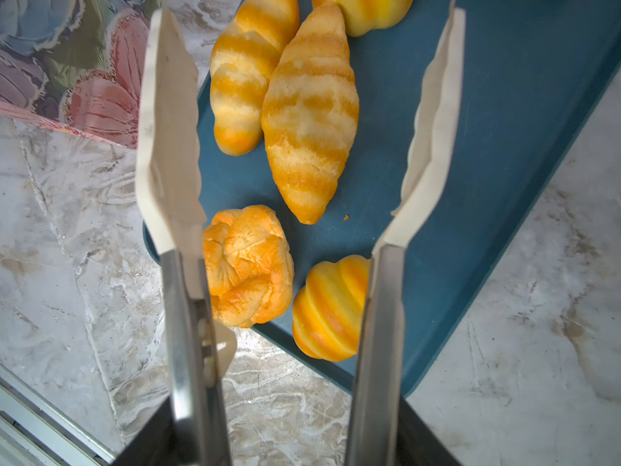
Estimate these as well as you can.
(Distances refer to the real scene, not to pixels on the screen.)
line length pixel 359,182 to pixel 518,258: 13.8cm
viewer distance to pixel 298,161: 17.8cm
line length pixel 240,446 to pixel 160,428: 23.2cm
real distance pixel 298,161 to pixel 153,345: 21.9cm
closer one (pixel 160,428, pixel 518,258): Pixel 160,428
